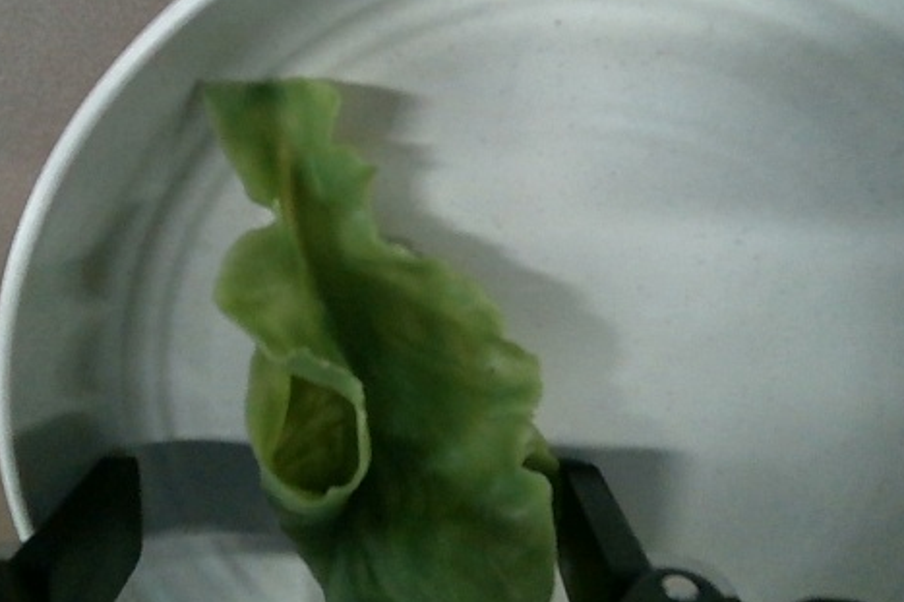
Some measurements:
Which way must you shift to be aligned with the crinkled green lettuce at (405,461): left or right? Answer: Hmm, right.
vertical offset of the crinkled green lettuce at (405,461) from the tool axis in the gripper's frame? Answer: Approximately 28 millimetres up.
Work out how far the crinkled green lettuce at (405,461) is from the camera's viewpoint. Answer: It's about 118 millimetres away.
